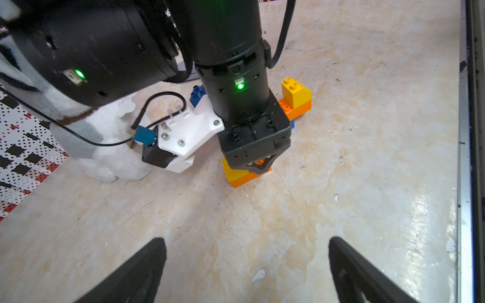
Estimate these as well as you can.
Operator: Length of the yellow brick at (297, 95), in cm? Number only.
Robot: 4.4
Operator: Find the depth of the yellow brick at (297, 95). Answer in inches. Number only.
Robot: 9.5
